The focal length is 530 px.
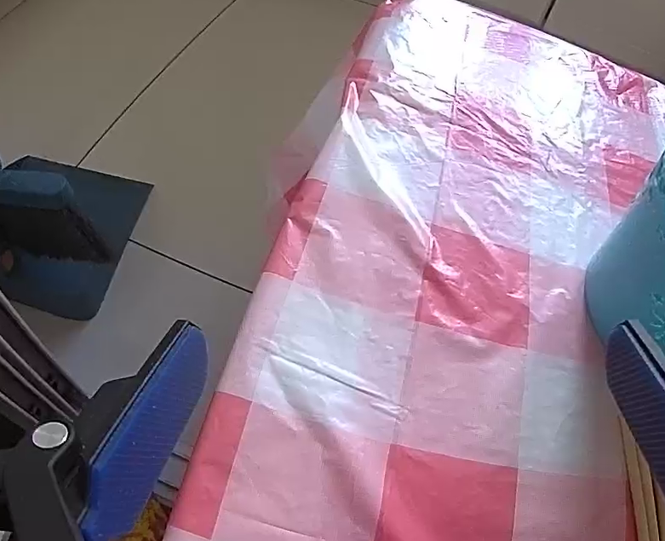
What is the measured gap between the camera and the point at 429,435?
0.202 metres

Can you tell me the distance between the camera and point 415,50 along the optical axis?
0.327m

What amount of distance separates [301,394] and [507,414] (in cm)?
8.7

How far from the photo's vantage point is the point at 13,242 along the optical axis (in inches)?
21.24

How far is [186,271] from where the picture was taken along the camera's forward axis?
716 millimetres

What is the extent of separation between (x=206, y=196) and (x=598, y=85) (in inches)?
23.30

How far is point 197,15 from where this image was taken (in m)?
1.006

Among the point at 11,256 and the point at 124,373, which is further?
the point at 124,373

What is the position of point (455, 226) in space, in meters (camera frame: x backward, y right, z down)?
(-0.260, 0.062, -0.022)

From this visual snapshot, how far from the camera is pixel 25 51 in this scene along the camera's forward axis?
0.883m

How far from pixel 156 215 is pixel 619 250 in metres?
0.669

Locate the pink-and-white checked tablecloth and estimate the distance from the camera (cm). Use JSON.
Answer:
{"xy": [433, 310], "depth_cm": 23.3}

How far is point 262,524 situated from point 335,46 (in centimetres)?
100.8

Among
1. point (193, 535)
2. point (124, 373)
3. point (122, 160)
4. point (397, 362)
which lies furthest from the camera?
point (122, 160)

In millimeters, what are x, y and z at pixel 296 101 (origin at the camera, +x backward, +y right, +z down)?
(-916, -69, -302)

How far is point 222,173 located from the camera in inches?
31.89

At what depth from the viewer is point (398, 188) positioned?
265mm

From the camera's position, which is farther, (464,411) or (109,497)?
(464,411)
